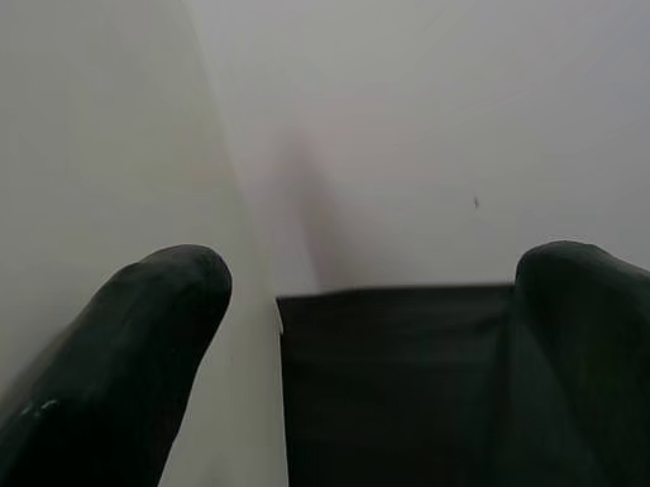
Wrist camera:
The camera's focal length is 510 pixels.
Question: Which lies at a shorter distance from the camera: pixel (x=544, y=305) or pixel (x=85, y=338)?
Answer: Pixel (x=85, y=338)

Question: Can you tell how far pixel (x=99, y=300) is from the camera?
Answer: 2.9 inches

Question: Range to pixel (x=80, y=363)?
Answer: 2.4 inches

Question: If I'm looking through this camera, how far away is pixel (x=147, y=283)?
Answer: 3.0 inches

Question: Along the viewing direction, how far away is pixel (x=594, y=448)?
Answer: 3.1 inches

Question: What's the camera's distance to pixel (x=213, y=280)?
Answer: 3.6 inches

